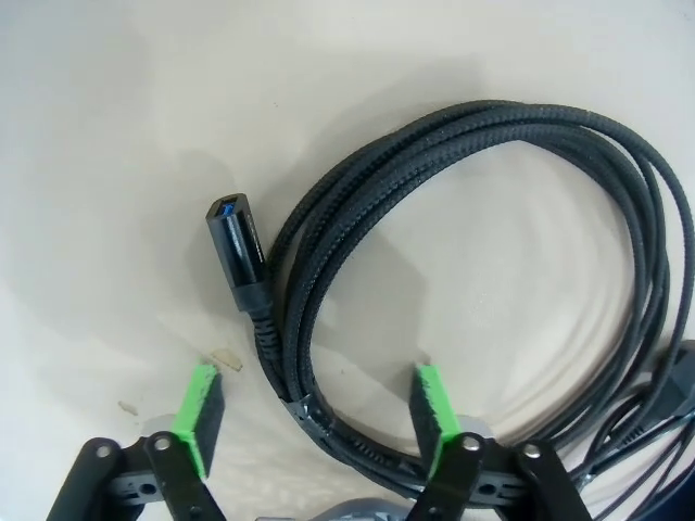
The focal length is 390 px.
[request] Tell me the distance between the surface at (88, 79) and the surface at (122, 192). Give it in centimetres.
[reply] roughly 3.9 cm
[request] The surface at (632, 179) or the surface at (677, 372): which one is nearer the camera?
[reply] the surface at (632, 179)
[request] What's the range from the camera to the surface at (88, 79) in centimetres?
[reply] roughly 9.2 cm
[request] What's the camera's distance to the surface at (266, 496) in centimetres?
[reply] roughly 17.6 cm
[request] what depth is the surface at (266, 208) at
Give it in centimetres.
[reply] roughly 11.5 cm
